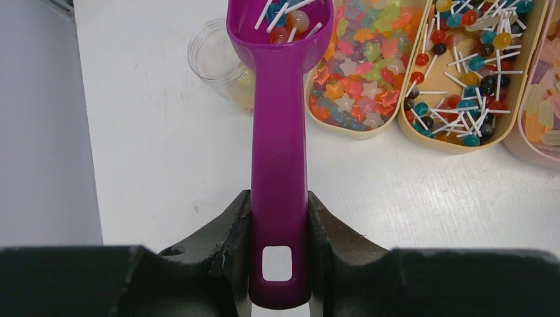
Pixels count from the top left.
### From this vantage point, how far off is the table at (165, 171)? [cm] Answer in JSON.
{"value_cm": 40.5}

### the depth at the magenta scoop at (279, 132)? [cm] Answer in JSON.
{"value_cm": 11.7}

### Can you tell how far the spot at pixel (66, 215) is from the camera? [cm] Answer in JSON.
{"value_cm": 43.4}

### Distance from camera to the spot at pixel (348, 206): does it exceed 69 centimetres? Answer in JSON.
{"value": false}

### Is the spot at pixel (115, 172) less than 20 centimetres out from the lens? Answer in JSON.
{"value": false}

